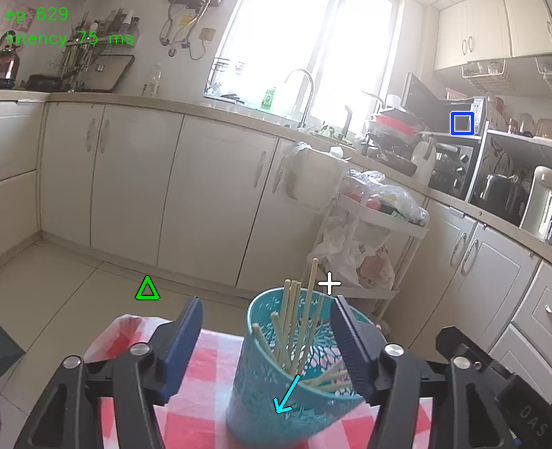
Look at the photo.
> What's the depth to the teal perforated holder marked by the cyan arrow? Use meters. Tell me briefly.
Looks like 0.15 metres.
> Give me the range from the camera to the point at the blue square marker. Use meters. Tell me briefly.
Somewhere near 1.06 metres.
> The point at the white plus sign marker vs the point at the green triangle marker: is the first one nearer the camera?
Yes
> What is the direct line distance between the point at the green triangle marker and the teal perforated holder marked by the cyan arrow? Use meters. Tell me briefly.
About 1.01 metres, straight-line.
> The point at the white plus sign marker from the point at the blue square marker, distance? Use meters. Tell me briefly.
Straight line: 1.24 metres.
